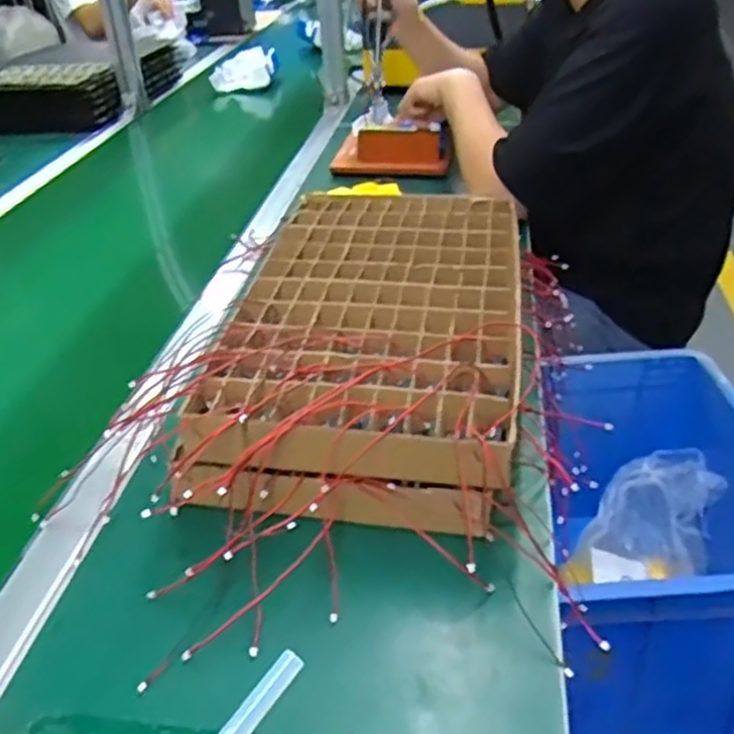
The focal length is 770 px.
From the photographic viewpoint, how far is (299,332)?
65.7 cm

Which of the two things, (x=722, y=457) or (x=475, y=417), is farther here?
(x=722, y=457)

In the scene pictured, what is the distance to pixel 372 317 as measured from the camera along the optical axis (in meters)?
0.690

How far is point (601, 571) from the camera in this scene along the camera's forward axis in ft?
3.382

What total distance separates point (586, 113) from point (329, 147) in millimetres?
427

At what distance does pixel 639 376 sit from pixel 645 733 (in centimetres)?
47.1

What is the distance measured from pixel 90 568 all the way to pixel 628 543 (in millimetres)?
763

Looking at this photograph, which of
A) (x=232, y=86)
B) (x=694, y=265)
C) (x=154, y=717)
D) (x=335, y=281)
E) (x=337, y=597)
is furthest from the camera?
(x=232, y=86)

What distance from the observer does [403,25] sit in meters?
1.244

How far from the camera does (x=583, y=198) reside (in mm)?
1197

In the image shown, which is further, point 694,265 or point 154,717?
point 694,265

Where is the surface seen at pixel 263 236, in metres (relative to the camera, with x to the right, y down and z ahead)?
(-0.140, -0.177, 1.037)

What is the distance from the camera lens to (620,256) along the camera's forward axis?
1.237 meters

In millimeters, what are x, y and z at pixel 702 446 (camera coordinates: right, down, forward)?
(464, 109, 1059)

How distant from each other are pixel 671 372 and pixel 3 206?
103.0 cm

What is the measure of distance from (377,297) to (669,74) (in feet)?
1.945

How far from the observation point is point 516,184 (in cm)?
124.1

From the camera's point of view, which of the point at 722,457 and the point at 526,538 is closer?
the point at 526,538

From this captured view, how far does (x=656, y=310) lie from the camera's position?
4.210 feet

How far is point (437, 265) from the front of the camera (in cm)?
76.0

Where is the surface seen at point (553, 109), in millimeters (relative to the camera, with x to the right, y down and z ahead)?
(272, -376, 1118)

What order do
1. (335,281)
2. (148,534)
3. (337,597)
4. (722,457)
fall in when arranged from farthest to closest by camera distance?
(722,457)
(335,281)
(148,534)
(337,597)

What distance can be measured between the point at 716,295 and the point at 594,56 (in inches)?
52.66
